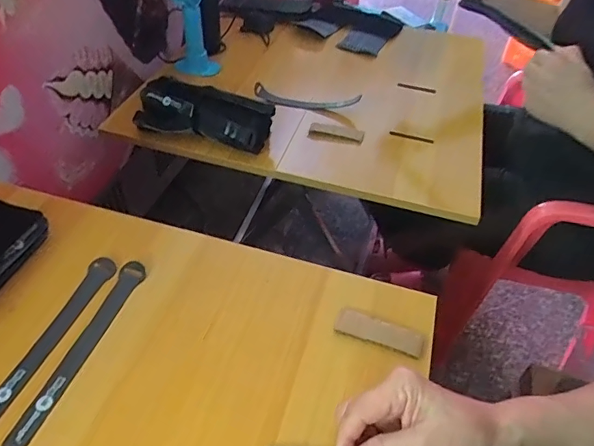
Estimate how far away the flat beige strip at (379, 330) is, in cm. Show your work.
Edge pixels: (336, 318), (423, 347)
Actual span ≈ 9.0 cm
Apparent span = √((423 - 336)² + (347 - 318)²) = 92 px
Focal length ≈ 460 px
Depth = focal length × actual span / apparent span = 460 × 9.0 / 92 = 45.0 cm
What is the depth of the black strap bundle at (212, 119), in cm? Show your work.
Edge pixels: (139, 98), (271, 126)
Actual span ≈ 20.3 cm
Apparent span = √((271 - 139)² + (126 - 98)²) = 135 px
Depth = focal length × actual span / apparent span = 460 × 20.3 / 135 = 69.2 cm
